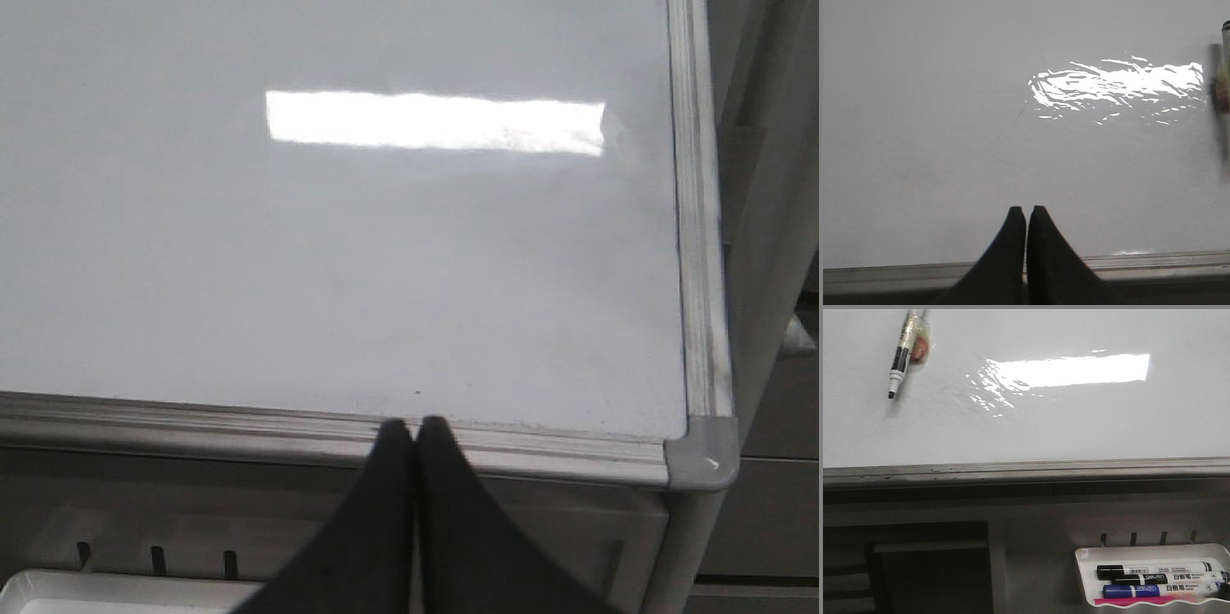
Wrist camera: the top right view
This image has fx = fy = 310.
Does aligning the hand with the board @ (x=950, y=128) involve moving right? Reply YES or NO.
NO
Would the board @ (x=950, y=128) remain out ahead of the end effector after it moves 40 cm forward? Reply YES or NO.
NO
